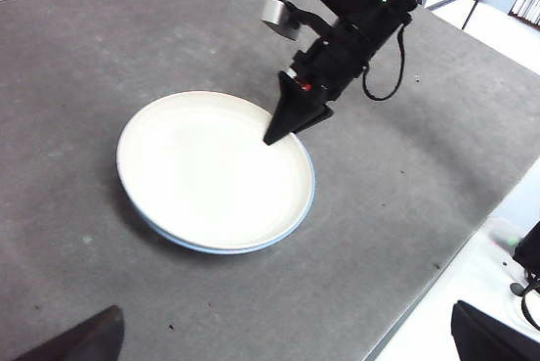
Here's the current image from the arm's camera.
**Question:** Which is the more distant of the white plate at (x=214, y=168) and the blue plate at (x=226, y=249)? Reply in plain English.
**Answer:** Of the white plate at (x=214, y=168) and the blue plate at (x=226, y=249), the one farther from the camera is the white plate.

